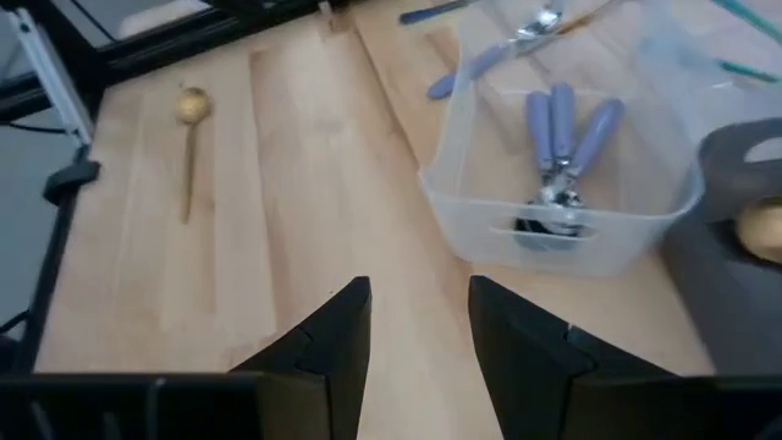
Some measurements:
Question: how far is the handle at 606,115 off the gripper centerline, left or right (centimetres)? Round it. Return JSON. Count right as positive.
Answer: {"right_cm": 16}

Question: What is the depth gap between the gripper fingertips and the gold spoon at 759,221, along the approach direction only (centimetres)? Round it. Return JSON.
Answer: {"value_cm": 13}

Question: Q: lateral offset of the gold spoon at 759,221 from the end effector's fingertips. I need it in centimetres. Round it. Return JSON. Positive means right.
Answer: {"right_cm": 21}

